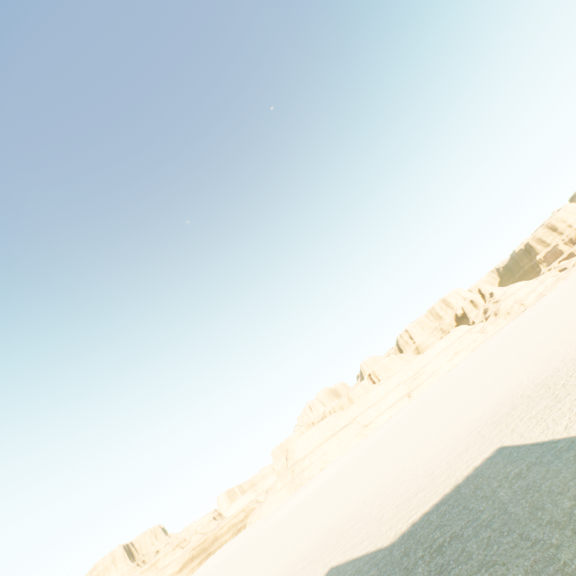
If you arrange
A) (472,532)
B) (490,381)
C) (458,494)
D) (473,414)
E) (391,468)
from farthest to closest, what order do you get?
(490,381) > (391,468) > (473,414) > (458,494) > (472,532)

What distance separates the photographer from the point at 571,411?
1150 cm

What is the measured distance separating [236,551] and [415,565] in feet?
194

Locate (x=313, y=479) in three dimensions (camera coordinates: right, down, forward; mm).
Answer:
(5232, 39014, 58750)

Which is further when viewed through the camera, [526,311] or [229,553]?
[526,311]

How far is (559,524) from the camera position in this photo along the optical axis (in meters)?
6.98

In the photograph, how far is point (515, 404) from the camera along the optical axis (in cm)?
1705

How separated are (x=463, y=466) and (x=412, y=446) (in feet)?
45.8

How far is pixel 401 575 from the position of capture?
9.64 m

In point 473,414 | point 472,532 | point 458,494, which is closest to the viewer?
point 472,532

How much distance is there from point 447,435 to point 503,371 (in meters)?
11.8

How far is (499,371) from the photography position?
29.6m

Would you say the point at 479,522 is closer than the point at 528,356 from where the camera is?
Yes

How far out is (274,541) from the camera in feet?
108

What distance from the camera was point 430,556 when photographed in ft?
31.0

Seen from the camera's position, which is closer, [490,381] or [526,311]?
[490,381]

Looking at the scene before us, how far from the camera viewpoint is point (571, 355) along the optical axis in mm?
17859

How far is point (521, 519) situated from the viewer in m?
8.02

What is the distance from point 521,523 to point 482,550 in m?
1.30

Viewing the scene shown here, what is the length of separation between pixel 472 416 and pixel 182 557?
8410cm

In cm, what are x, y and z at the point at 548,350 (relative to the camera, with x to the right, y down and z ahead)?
(2088, 501, 2308)

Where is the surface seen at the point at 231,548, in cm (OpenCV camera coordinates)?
(-1157, 5357, 5922)

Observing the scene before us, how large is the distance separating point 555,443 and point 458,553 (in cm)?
533
